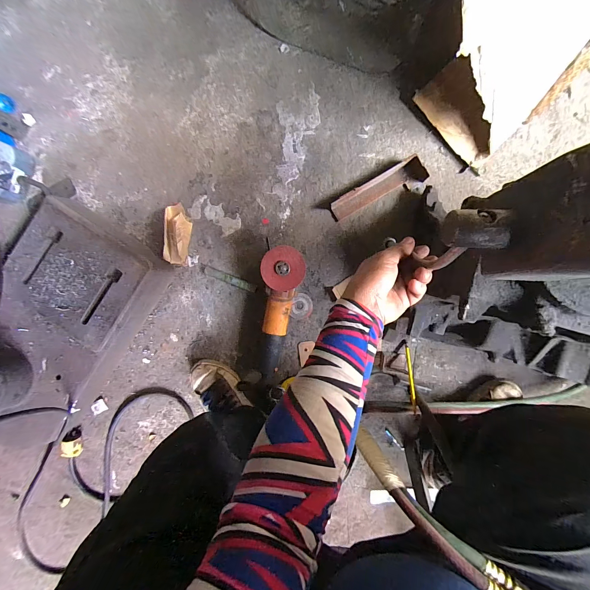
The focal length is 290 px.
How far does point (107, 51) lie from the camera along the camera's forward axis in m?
0.721

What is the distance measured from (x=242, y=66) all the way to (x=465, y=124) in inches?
21.64

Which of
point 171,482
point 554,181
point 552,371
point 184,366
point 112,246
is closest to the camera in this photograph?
point 554,181

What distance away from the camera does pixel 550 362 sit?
0.502m

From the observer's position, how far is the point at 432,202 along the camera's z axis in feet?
2.002

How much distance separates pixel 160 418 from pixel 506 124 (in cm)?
109.6

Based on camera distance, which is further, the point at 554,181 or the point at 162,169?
the point at 162,169

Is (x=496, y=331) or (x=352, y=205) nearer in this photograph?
(x=496, y=331)

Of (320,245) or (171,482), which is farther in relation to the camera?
(320,245)

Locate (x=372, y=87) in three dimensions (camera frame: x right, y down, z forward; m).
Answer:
(0.184, -0.495, 0.682)

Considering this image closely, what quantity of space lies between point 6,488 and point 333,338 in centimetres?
106.7

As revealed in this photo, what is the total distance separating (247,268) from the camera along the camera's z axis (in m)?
0.690

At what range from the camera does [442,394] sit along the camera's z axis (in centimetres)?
67.8

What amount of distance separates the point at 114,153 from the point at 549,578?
3.373 ft

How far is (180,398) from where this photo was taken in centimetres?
71.1

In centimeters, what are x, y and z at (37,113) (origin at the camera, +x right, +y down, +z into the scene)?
(-65.3, -45.9, 72.4)

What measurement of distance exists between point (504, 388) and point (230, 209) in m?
0.747

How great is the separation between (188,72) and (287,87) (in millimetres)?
250

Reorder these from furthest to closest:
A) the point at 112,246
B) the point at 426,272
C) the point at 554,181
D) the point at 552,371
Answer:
the point at 112,246, the point at 552,371, the point at 426,272, the point at 554,181

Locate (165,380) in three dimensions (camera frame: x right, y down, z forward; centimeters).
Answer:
(-32.1, 21.2, 70.9)

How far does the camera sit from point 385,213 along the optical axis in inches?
26.98

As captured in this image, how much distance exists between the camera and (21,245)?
66.8 cm

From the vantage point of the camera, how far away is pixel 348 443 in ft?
0.899
